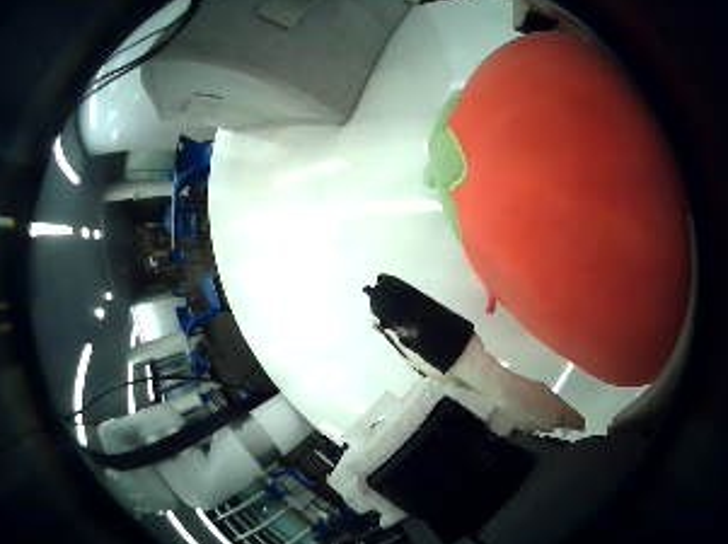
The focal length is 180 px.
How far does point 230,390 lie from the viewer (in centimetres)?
239.1

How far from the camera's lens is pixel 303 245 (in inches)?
6.79

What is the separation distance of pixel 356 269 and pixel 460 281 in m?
0.077

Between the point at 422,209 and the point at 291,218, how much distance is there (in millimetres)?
133

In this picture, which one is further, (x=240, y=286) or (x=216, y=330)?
(x=216, y=330)

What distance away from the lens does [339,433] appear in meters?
0.193

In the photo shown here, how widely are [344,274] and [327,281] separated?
0.070ft

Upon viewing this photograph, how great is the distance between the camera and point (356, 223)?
137mm

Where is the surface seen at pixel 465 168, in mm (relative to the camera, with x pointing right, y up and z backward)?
(26, 26, -38)

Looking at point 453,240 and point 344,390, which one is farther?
point 344,390

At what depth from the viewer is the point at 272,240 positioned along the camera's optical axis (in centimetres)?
20.2

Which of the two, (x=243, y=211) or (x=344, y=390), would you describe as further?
(x=243, y=211)

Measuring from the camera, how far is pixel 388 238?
125 millimetres

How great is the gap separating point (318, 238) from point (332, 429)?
0.256m

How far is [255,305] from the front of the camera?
0.829ft

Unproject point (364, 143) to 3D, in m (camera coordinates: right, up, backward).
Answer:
(0.000, 0.099, -0.122)

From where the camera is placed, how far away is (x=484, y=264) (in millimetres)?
42

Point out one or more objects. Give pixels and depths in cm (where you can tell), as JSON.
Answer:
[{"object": "grey-white housing", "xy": [269, 56]}, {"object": "red tomato toy", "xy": [572, 204]}, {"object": "green leafy cap", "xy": [441, 158], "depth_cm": 4.7}]
